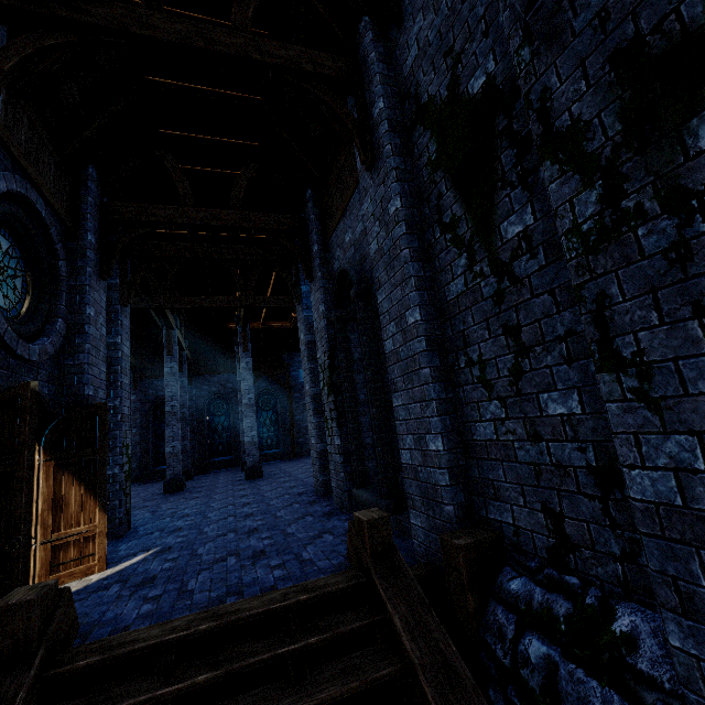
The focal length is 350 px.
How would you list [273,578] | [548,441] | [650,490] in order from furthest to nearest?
[273,578], [548,441], [650,490]

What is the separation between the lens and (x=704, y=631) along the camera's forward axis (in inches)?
68.2

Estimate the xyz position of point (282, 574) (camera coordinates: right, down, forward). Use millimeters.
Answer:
(-895, 2839, 4508)

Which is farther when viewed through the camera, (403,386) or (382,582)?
(403,386)

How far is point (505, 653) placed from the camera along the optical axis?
9.31 feet

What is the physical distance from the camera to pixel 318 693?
2.60m

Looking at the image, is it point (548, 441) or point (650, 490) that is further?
point (548, 441)

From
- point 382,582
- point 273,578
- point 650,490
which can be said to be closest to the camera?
point 650,490

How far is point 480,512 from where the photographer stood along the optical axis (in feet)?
12.1

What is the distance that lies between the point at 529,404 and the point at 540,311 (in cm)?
80

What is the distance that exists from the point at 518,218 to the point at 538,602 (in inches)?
121

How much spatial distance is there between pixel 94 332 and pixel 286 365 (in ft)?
56.2

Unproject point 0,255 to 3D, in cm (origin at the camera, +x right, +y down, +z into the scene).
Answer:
(-498, -138, 499)

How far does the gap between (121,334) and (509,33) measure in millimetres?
9090

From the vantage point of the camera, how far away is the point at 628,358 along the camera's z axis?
6.53 ft

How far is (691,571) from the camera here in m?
1.77

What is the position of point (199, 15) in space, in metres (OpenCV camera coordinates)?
(-2.63, -5.81, 6.09)

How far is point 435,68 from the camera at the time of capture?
4.00 m

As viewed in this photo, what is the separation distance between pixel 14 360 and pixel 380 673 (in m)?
5.74

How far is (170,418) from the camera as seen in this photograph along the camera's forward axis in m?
14.4

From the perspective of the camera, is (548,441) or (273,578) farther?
(273,578)

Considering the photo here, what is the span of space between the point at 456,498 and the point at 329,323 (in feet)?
16.4

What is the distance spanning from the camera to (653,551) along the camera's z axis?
1924 millimetres
